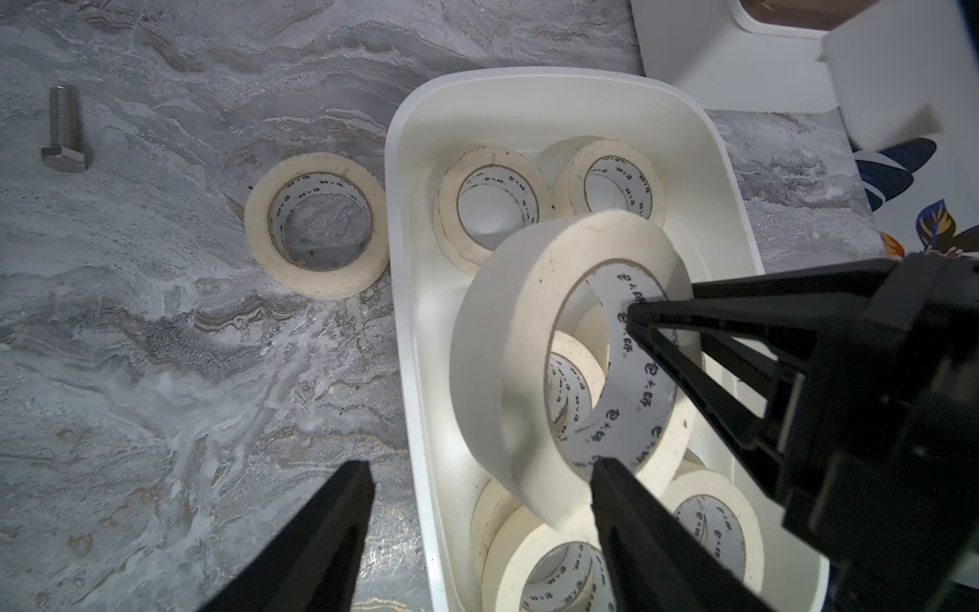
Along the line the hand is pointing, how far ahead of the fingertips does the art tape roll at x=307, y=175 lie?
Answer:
I'd say 23cm.
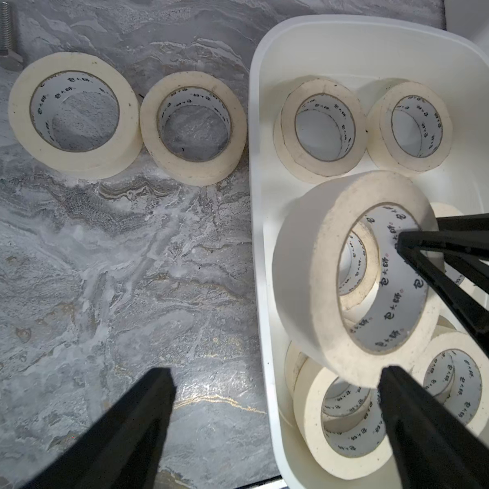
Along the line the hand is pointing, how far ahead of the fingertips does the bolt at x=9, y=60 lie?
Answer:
I'd say 26cm.
